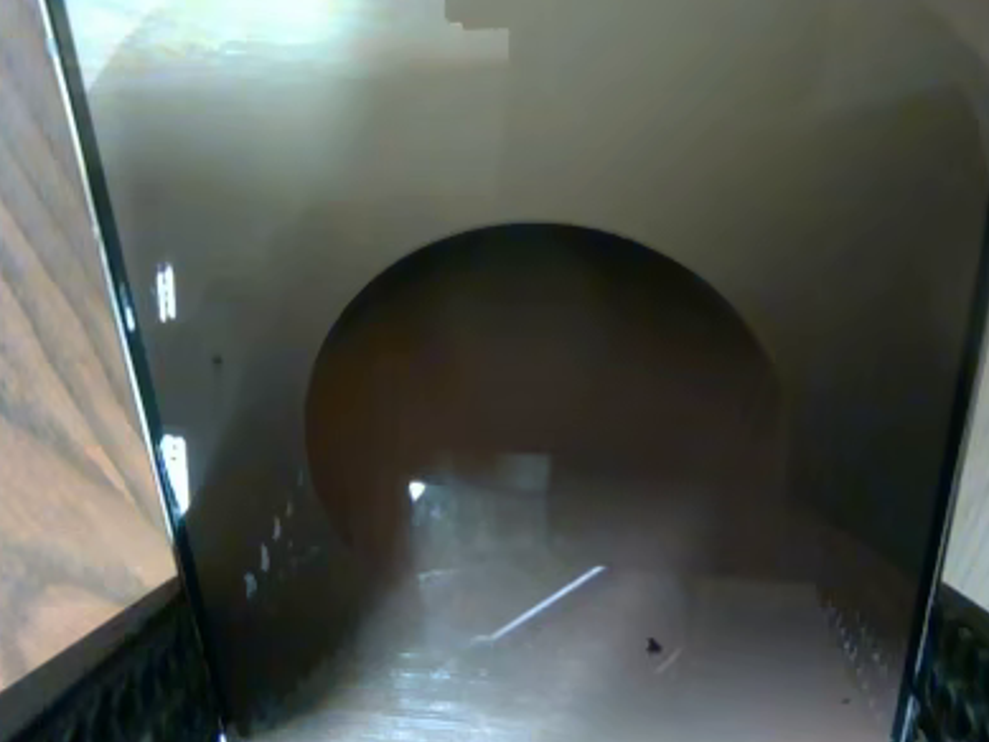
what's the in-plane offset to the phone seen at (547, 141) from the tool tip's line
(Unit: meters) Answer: 0.002m to the left and 0.055m up.
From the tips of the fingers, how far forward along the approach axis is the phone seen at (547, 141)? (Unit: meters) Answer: Roughly 0.006m.
